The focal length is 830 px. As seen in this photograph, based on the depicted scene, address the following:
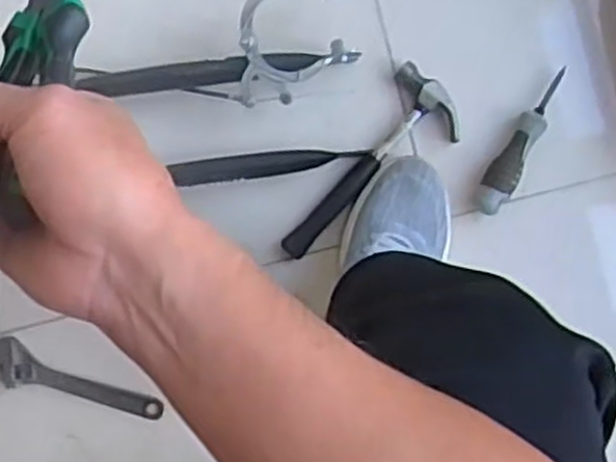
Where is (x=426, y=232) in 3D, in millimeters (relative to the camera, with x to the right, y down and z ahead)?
(114, 1, 802)

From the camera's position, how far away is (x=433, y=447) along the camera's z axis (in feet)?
0.951

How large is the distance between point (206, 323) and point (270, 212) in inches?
21.04

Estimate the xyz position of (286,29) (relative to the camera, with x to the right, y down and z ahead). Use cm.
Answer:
(-2.3, -20.6, 84.4)

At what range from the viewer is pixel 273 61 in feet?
2.591

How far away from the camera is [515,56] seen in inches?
32.87

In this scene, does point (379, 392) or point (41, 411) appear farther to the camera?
point (41, 411)

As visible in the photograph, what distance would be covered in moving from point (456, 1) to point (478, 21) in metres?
0.032

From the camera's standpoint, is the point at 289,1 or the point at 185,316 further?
the point at 289,1

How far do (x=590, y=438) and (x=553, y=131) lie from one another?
0.496m

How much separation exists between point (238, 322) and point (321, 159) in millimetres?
525

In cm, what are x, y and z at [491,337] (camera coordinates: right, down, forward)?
(8.2, 4.8, 37.3)

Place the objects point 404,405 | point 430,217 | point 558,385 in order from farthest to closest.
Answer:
point 430,217
point 558,385
point 404,405

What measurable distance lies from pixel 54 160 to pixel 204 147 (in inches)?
21.20

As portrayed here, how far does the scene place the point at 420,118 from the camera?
2.727 ft

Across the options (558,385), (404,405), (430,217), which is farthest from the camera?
(430,217)

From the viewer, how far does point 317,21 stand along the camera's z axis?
0.842m

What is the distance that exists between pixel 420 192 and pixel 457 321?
1.439ft

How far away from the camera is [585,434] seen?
0.376 m

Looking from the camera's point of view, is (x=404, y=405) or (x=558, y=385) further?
(x=558, y=385)

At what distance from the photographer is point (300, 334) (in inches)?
12.25

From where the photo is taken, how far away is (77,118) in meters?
0.320

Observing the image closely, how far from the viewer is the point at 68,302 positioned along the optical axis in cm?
33.1
